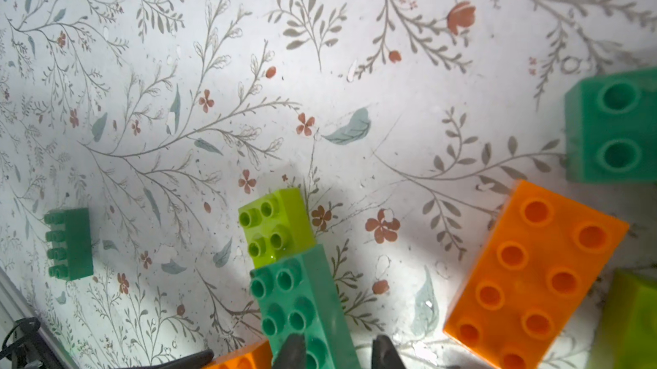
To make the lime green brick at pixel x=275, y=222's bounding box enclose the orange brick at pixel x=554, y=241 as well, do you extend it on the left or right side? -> right
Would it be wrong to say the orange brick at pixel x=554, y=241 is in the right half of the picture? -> no
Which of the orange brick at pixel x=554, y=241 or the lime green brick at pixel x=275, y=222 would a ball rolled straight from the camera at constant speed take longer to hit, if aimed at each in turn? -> the lime green brick
